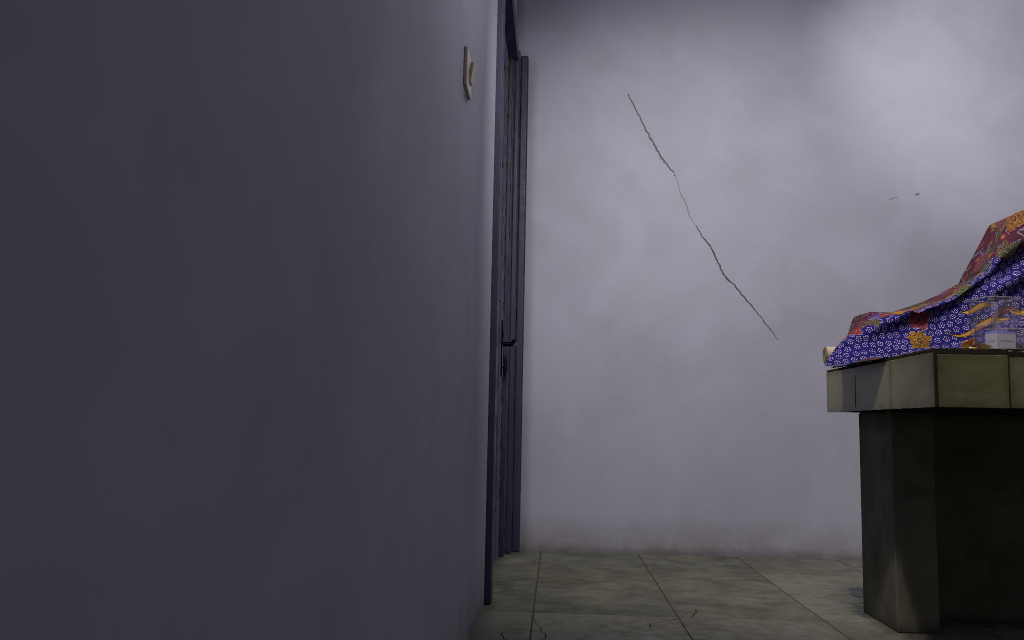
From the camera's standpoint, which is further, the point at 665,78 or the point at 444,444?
the point at 665,78

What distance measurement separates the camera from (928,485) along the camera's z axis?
236.6cm

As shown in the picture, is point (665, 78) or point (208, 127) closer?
point (208, 127)

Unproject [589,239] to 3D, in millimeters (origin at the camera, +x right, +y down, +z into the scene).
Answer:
(333, -346, 3847)

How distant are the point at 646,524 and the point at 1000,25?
8.642ft

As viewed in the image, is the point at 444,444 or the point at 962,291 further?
the point at 962,291

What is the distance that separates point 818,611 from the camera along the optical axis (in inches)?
101.81

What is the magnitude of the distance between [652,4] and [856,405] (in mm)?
2271

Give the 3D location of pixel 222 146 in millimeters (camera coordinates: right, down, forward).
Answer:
(-173, -104, 535)

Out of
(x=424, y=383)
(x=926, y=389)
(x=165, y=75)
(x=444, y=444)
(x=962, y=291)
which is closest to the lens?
(x=165, y=75)

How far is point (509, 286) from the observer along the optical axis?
12.059 ft

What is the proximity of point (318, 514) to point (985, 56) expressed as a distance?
4015 mm

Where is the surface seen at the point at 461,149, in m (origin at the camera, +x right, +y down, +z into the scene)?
(-0.103, -0.349, 1.830)

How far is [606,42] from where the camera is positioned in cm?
394.7

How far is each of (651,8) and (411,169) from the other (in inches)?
120.94

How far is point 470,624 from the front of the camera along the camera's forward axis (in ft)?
7.144

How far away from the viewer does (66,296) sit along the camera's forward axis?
0.368m

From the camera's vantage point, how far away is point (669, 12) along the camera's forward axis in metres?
3.949

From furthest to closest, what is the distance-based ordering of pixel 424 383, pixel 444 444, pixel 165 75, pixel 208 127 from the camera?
pixel 444 444 > pixel 424 383 > pixel 208 127 > pixel 165 75

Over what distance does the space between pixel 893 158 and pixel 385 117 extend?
131.52 inches

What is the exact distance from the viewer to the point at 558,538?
3.706 metres

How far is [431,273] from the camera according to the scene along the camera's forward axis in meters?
1.423

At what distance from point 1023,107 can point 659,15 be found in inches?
62.98
